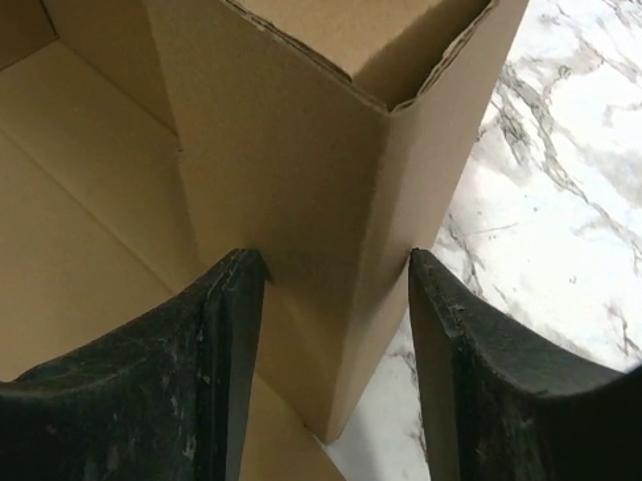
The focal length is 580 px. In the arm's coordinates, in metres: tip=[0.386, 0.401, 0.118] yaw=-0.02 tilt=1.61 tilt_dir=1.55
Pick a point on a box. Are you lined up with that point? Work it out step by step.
Box: at (235, 73)
Where the gripper would land, going straight down: (333, 261)
Gap right in the picture ≈ -0.025 m
Gap up in the picture ≈ -0.005 m (measured in the arm's xy plane; from this camera angle, the point appears above the landing spot)
Picture right, in the arm's axes = (cos(yaw), sin(yaw)) = (cos(-0.02), sin(-0.02)) = (1.000, -0.020)
Picture up, in the arm's axes = (-sin(yaw), cos(yaw)) = (0.020, 1.000)
Move = gap right × picture right + gap up × picture up = -0.025 × (1.000, -0.020) + (-0.005) × (0.020, 1.000) = (-0.025, -0.005) m
Target = tip + move = (0.386, 0.401) + (-0.025, -0.005) = (0.361, 0.396) m
Length of the move = √((-0.025)² + (-0.005)²) = 0.025 m
Lined up (within 0.02 m)? 0.025 ≥ 0.02, so no
